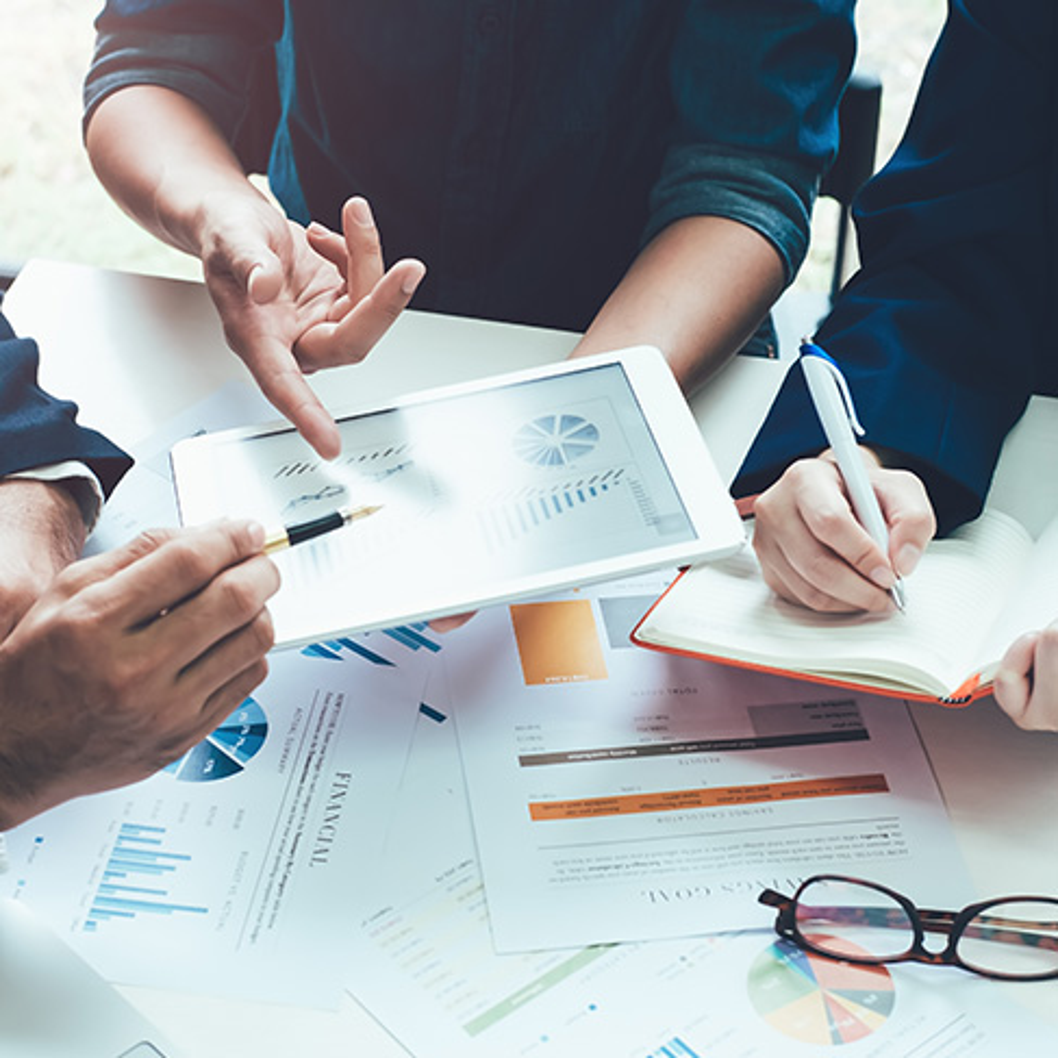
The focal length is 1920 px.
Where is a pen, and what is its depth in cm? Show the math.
Pixel: (846, 444)
Edge pixels: (807, 339), (902, 609)
Apparent size = √((902 − 807)² + (609 − 339)²) = 286 px
Physical size ≈ 12.6 cm
Distance = focal length × physical size ÷ apparent size = 1920 × 12.6 ÷ 286 = 84.6 cm
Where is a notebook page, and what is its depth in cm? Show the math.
Pixel: (854, 639)
Edge pixels: (641, 635), (1002, 600)
Apparent size = √((1002 − 641)² + (635 − 600)²) = 363 px
Physical size ≈ 16.0 cm
Distance = focal length × physical size ÷ apparent size = 1920 × 16.0 ÷ 363 = 84.6 cm
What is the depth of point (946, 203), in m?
1.01
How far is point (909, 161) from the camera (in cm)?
102.3
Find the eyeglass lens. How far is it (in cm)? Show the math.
Pixel: (852, 920)
Edge pixels: (798, 902), (913, 939)
Apparent size = √((913 − 798)² + (939 − 902)²) = 121 px
Physical size ≈ 4.8 cm
Distance = focal length × physical size ÷ apparent size = 1920 × 4.8 ÷ 121 = 76.2 cm
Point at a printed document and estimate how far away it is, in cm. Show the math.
Pixel: (668, 778)
Edge pixels: (459, 739), (950, 830)
Apparent size = √((950 − 459)² + (830 − 739)²) = 499 px
Physical size ≈ 21.2 cm
Distance = focal length × physical size ÷ apparent size = 1920 × 21.2 ÷ 499 = 81.6 cm
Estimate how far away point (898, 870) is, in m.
0.78
